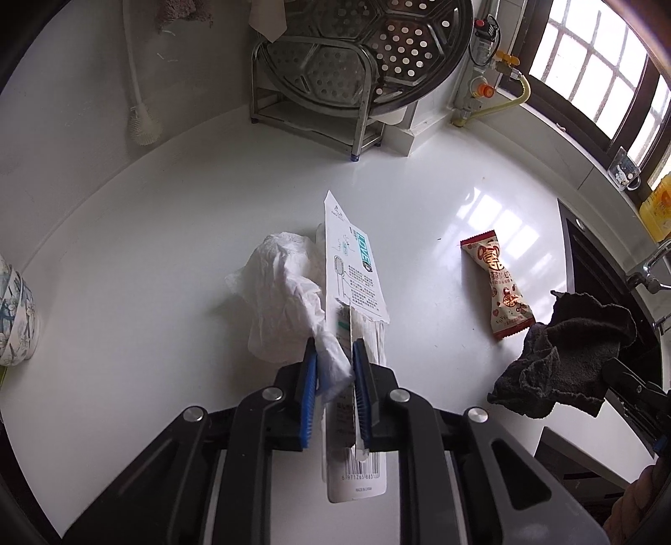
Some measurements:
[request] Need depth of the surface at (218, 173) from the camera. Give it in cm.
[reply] 29.4
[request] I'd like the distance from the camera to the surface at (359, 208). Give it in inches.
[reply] 11.1
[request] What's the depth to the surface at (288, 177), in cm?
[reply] 29.9
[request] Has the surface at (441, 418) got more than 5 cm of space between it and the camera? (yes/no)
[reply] Yes.
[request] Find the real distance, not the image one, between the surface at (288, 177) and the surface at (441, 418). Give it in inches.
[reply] 11.9
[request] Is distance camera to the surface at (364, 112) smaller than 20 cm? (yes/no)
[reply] No.
